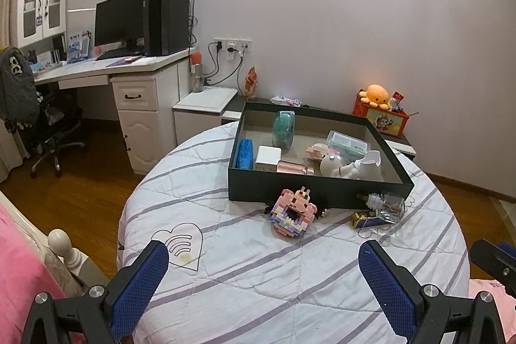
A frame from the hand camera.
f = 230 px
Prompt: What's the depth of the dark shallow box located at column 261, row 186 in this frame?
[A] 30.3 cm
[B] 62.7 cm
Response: [A]

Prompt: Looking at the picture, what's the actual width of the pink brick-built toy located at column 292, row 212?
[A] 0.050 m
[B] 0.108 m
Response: [A]

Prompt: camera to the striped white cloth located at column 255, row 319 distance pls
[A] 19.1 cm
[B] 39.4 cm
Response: [A]

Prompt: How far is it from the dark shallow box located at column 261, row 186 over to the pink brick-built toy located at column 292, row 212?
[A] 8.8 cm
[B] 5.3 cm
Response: [B]

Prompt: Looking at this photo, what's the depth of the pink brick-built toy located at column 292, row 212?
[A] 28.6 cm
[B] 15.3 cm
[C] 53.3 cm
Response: [A]

